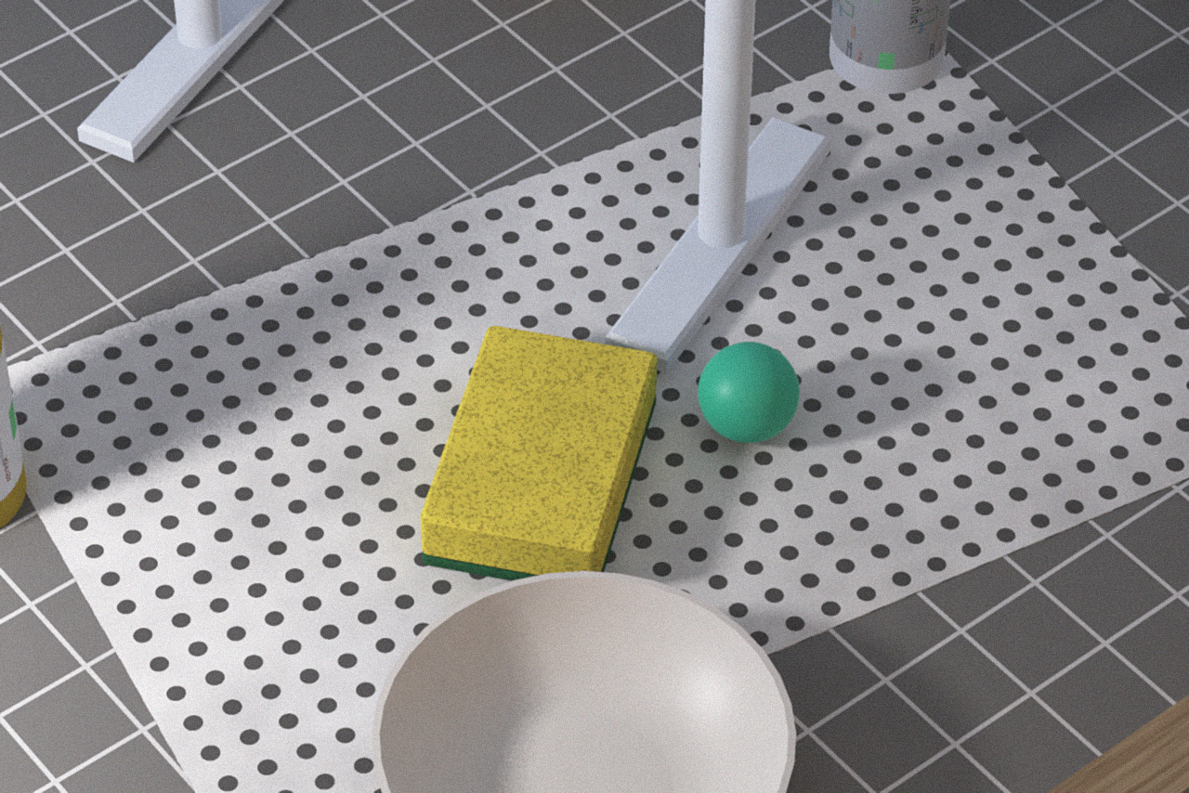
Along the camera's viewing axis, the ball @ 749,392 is 1.49 metres out.
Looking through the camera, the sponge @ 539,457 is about 1.48 metres away.
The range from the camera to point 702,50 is 1.70 metres.
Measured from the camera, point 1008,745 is 1.42 metres away.
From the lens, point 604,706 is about 1.42 metres away.
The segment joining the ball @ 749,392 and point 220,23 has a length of 0.35 metres.
